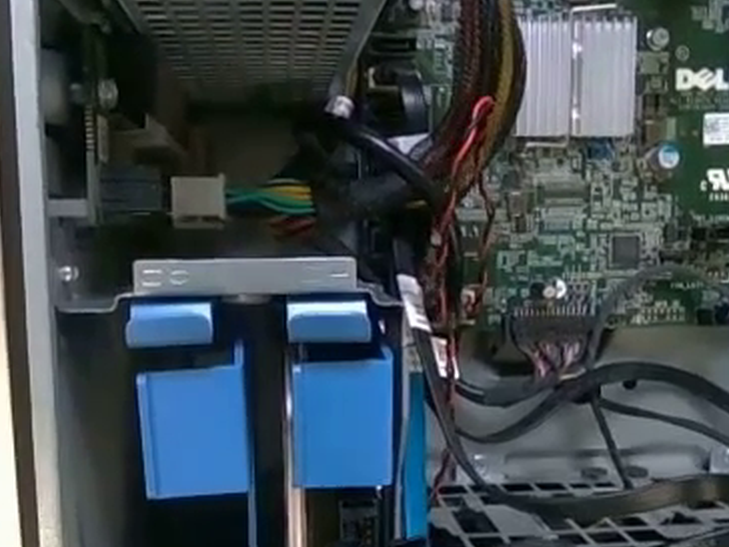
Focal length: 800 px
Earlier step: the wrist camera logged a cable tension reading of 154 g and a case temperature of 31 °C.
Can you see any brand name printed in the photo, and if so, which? Yes, Dell
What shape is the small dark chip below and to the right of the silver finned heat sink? The chip is square.
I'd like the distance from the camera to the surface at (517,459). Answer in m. 0.324 m.
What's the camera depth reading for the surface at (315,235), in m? 0.244 m.
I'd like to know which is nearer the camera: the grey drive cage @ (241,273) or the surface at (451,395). The grey drive cage @ (241,273).
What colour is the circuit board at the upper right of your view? The circuit board is green.
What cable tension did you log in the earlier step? 154 g
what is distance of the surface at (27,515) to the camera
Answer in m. 0.297 m.
